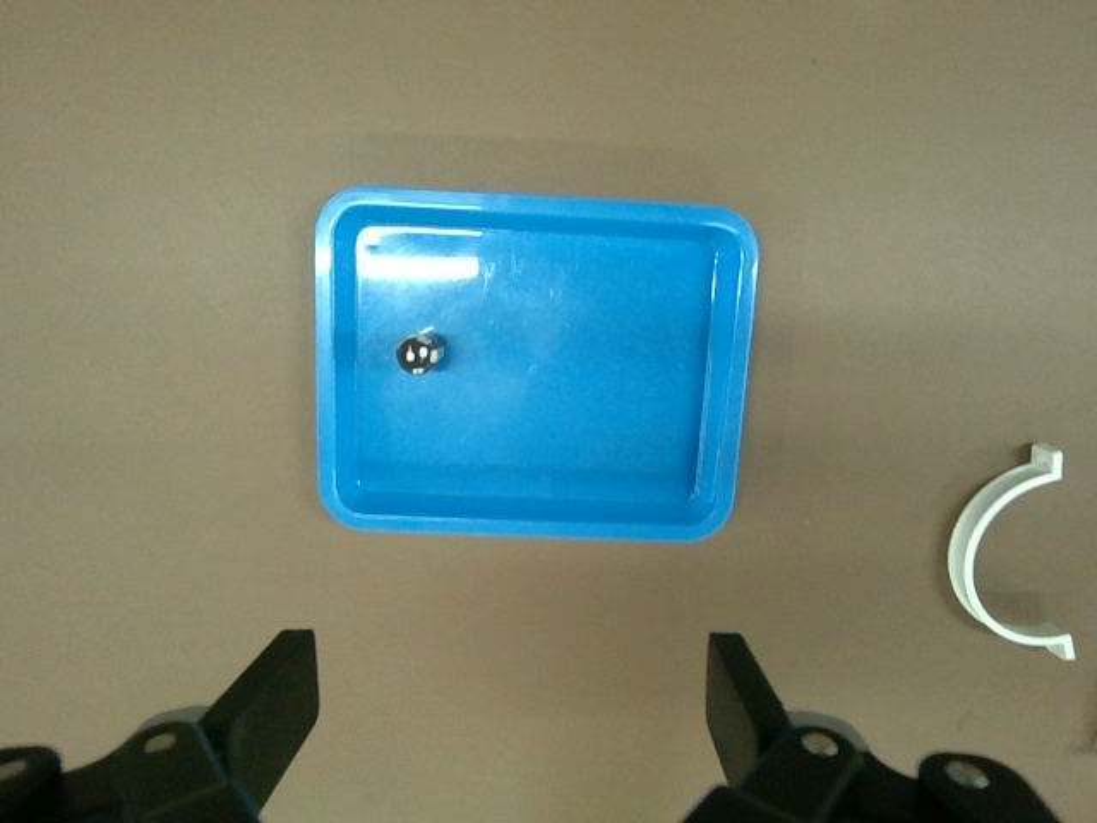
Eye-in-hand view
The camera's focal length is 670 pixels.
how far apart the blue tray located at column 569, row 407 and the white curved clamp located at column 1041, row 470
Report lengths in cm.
40.5 cm
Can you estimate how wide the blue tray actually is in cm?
33.3 cm
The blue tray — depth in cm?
54.8 cm
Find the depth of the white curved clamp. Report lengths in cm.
56.0 cm
